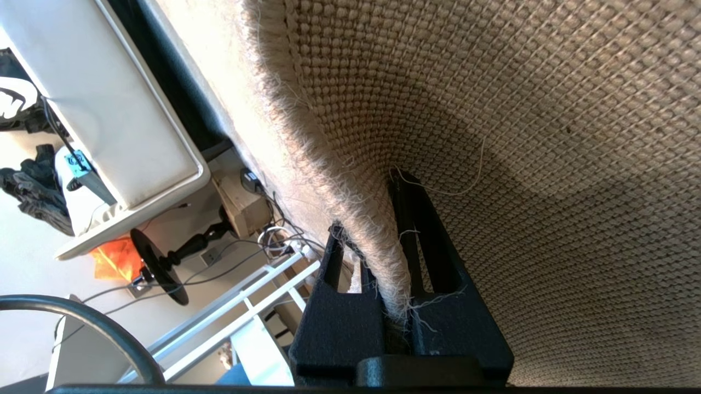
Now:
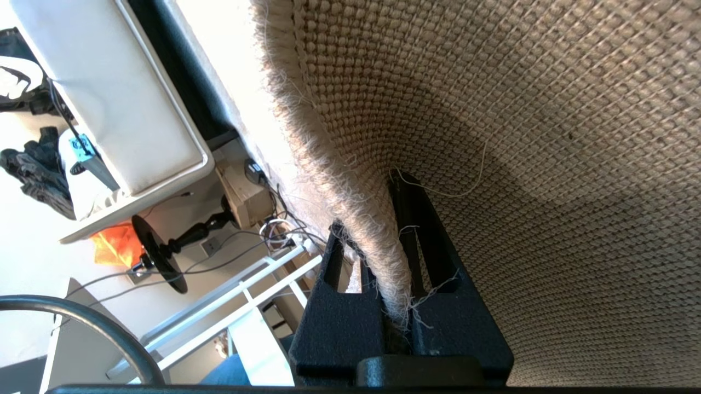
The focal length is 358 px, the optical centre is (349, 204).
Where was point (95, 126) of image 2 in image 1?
[89, 142]
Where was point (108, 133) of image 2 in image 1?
[103, 148]
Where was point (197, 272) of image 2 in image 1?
[197, 283]
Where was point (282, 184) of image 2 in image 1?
[278, 192]
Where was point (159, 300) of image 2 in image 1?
[160, 313]
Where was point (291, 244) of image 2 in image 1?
[290, 251]
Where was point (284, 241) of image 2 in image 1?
[283, 248]
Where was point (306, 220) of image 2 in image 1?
[304, 227]
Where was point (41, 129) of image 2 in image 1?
[37, 147]
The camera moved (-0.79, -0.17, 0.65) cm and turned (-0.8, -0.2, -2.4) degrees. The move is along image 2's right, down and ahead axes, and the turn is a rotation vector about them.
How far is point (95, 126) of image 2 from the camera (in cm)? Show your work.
In image 1: (89, 142)
Lens distortion: small
Corrected for the turn = (89, 142) rotated by (0.8, 0.2, 2.4) degrees = (93, 126)
Shift in x = 93 - 95 = -2 px, too small to triangulate
Depth ≈ 106.5 cm
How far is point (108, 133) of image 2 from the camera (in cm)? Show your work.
In image 1: (103, 148)
Lens distortion: small
Corrected for the turn = (103, 148) rotated by (0.8, 0.2, 2.4) degrees = (107, 133)
Shift in x = 107 - 108 = -1 px, too small to triangulate
Depth ≈ 108.0 cm
